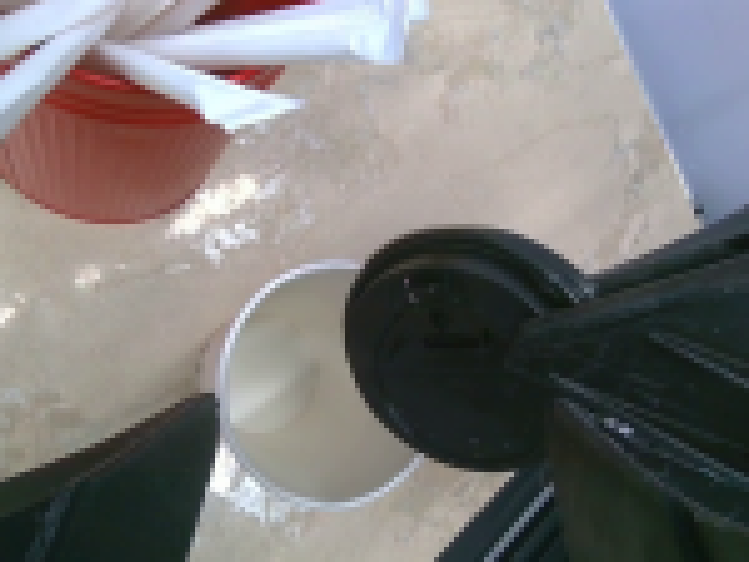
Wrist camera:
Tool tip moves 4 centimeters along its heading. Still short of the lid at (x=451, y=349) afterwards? Nope.
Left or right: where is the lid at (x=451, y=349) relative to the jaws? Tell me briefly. Right.
